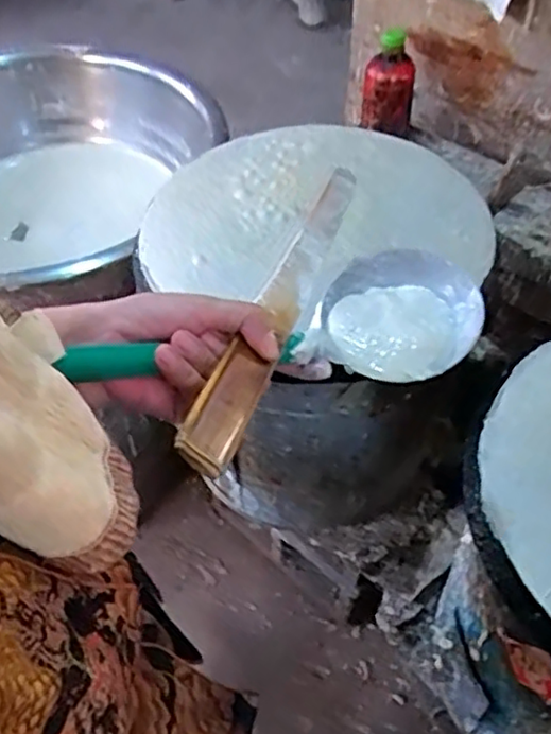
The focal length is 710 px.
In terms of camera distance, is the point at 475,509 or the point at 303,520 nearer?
the point at 475,509

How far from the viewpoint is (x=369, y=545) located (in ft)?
3.12

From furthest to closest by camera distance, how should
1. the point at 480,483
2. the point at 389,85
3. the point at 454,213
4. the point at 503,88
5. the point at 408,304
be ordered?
the point at 503,88 → the point at 389,85 → the point at 454,213 → the point at 480,483 → the point at 408,304

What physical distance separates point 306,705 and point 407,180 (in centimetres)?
92.3

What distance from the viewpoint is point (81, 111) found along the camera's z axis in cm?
141.7

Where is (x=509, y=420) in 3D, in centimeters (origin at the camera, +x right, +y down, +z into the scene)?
(20.1, 4.7, 62.3)

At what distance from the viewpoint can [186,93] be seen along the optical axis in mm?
1284

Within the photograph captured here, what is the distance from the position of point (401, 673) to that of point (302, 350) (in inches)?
41.92

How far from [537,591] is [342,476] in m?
0.39

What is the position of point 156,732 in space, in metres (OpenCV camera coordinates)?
(-0.051, 0.157, 0.295)

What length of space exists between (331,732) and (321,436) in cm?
70.3

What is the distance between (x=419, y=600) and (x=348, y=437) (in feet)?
0.98

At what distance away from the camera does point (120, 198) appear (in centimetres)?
137.7

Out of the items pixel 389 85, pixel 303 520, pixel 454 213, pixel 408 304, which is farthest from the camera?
pixel 389 85

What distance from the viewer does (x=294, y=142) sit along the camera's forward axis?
3.001 ft

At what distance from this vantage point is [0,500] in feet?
0.71

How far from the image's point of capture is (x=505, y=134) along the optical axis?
1286 mm

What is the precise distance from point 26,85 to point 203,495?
912mm

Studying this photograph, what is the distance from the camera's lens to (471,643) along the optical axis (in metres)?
0.71

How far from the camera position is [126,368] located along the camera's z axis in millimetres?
396

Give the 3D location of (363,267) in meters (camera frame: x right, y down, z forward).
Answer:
(0.062, -0.070, 0.512)

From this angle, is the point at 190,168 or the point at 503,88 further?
the point at 503,88

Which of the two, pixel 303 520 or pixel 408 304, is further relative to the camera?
pixel 303 520
